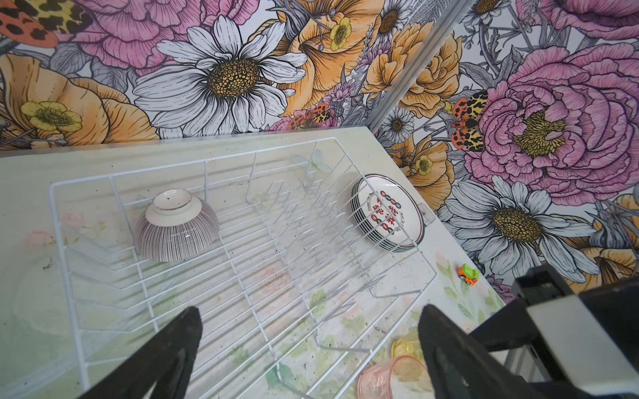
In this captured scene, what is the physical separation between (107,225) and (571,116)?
36.58 inches

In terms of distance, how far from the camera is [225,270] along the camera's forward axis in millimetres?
371

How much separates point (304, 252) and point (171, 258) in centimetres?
22.6

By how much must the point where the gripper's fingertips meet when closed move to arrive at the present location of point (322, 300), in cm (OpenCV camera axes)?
(2.0, 13.4, 31.4)

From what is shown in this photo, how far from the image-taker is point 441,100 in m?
0.695

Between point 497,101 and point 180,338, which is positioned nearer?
point 180,338

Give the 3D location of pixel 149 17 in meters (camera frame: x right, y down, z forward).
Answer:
(-0.231, -0.233, 0.319)

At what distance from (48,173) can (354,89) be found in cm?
68.9

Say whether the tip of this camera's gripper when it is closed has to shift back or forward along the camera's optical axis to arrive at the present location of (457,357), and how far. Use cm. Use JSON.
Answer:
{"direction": "back", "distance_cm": 2.0}

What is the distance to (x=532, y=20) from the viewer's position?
0.519 metres

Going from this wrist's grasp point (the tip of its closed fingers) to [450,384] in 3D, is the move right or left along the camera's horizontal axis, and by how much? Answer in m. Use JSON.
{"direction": "right", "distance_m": 0.050}

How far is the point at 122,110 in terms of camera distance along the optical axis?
39.6 cm

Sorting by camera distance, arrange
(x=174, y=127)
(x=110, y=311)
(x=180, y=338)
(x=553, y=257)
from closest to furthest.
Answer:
1. (x=180, y=338)
2. (x=110, y=311)
3. (x=174, y=127)
4. (x=553, y=257)

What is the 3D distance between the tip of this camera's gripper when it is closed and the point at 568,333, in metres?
0.170

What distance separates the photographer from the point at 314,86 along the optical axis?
588 millimetres

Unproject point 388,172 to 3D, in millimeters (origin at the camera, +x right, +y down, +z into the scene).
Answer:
(250, -60, 733)

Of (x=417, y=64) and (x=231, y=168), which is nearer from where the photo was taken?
(x=231, y=168)

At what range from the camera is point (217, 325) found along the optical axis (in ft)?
1.070

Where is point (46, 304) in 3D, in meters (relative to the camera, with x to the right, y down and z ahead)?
(-0.319, 0.127, 0.270)

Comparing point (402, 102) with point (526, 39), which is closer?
point (526, 39)

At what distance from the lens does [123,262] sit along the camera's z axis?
0.322 meters

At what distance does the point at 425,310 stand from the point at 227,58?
0.474m

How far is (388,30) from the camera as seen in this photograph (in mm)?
569

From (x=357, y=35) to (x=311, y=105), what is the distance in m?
0.194

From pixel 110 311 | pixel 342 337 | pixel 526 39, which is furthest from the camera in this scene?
pixel 526 39

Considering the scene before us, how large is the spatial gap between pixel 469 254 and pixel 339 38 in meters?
0.713

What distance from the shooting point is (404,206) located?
1.991 feet
